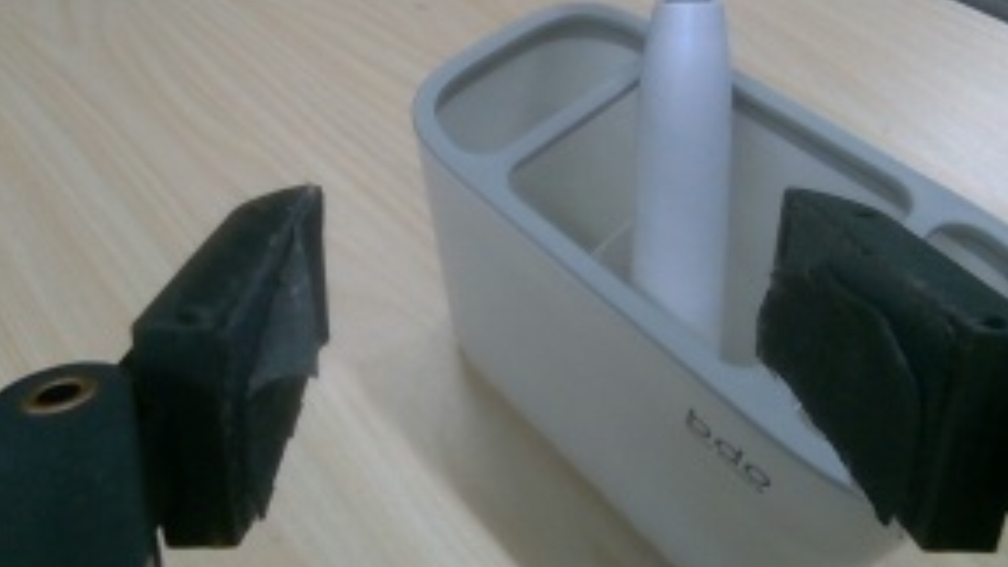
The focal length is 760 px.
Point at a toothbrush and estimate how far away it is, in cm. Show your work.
Location: (684, 141)
Endpoints: (646, 59), (730, 63)
Span in pixels = √((730 - 646)² + (63 - 59)²) = 84 px
Physical span ≈ 2.0 cm
Distance from the camera = focal length · physical span / span in pixels = 760 · 2.0 / 84 = 18.1 cm
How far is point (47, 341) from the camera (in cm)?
28.7
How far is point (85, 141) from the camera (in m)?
0.356
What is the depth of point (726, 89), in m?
0.188
